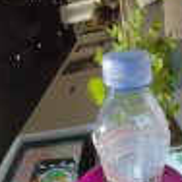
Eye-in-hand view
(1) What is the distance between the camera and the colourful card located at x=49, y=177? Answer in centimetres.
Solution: 144.5
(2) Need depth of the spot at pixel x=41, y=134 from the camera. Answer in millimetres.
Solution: 2003
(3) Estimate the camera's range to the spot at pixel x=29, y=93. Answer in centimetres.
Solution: 334.7
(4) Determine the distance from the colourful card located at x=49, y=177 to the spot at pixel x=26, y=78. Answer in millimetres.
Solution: 2403
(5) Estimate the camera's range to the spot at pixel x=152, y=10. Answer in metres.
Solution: 1.185
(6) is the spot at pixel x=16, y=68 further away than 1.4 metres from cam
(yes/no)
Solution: yes
